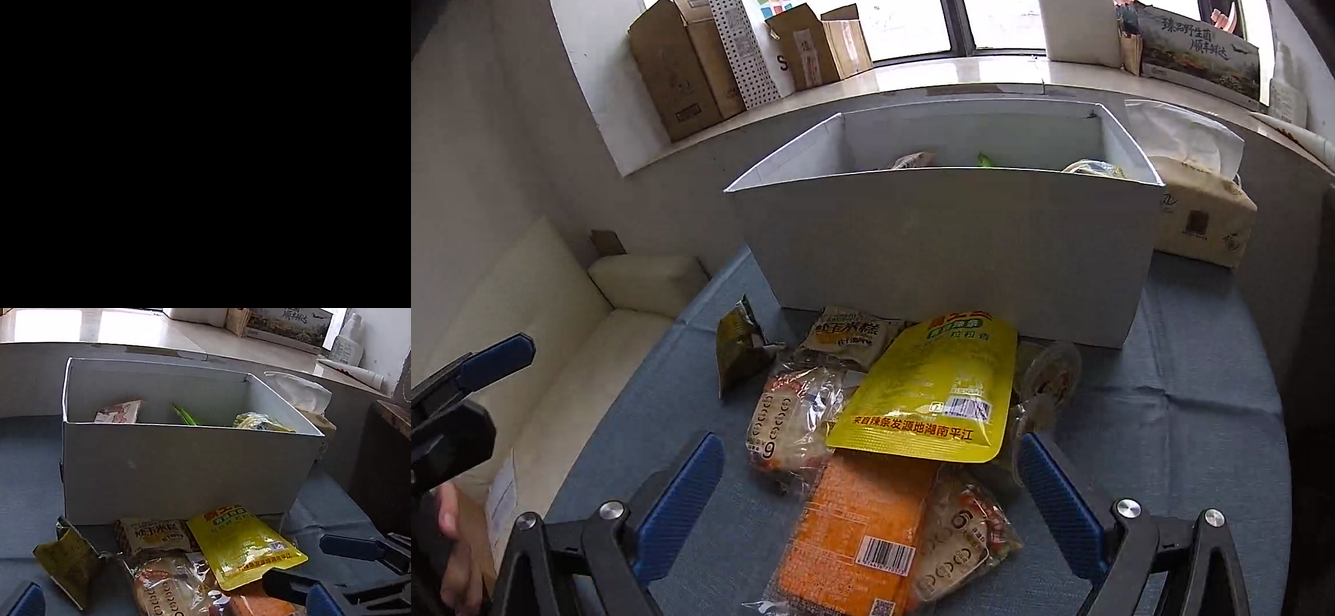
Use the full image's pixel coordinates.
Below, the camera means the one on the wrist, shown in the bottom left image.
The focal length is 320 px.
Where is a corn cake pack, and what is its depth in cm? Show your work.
Pixel: (153, 537)
Opposite edges: (117, 538), (193, 538)
Apparent span = 193 − 117 = 76 px
True span ≈ 7.7 cm
Distance from the camera = focal length × true span ÷ apparent span = 320 × 7.7 ÷ 76 = 32.4 cm
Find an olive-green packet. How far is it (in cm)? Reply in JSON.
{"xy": [72, 563], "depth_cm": 25.5}
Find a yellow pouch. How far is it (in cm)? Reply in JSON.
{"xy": [241, 547], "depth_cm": 29.6}
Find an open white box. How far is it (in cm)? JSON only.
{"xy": [184, 469], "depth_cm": 31.6}
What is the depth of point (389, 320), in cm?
64.2
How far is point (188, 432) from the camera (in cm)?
28.9
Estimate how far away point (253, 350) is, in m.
0.648
